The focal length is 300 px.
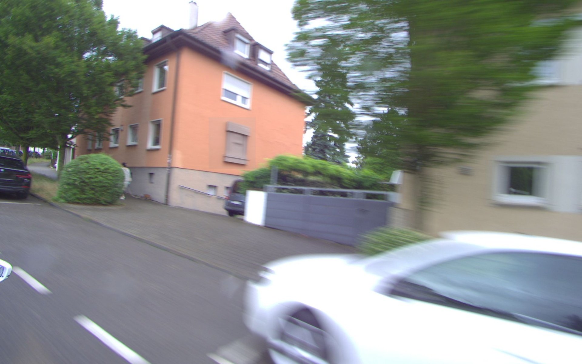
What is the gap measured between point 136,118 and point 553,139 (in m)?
18.0

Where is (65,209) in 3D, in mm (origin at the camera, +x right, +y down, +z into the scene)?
(-7538, 611, 9957)

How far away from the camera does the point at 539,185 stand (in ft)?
27.8

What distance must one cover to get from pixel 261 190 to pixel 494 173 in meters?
7.07

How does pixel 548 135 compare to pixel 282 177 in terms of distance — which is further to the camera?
pixel 282 177

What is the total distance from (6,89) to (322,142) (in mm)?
18349

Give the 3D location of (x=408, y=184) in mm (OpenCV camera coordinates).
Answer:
(3154, -150, 8130)

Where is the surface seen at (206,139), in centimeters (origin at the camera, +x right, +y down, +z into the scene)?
(-439, -248, 1524)

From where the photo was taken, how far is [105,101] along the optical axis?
40.8 ft

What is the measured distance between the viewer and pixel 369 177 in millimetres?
16972

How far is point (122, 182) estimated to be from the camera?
11764mm

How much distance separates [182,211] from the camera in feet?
42.6

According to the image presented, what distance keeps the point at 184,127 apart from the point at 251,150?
4419 mm

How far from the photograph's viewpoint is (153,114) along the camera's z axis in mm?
15546

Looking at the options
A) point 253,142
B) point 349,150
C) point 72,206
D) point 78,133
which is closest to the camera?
point 349,150

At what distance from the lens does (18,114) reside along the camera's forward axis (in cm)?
1613

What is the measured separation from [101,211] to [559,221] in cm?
1315

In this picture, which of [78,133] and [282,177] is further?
[78,133]

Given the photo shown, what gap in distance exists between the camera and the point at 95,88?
1307cm

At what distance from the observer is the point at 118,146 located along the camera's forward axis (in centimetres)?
1843

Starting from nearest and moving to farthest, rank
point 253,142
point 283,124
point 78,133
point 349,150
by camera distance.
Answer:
point 349,150
point 78,133
point 253,142
point 283,124

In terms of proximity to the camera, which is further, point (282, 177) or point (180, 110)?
point (180, 110)

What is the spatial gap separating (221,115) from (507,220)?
43.5ft
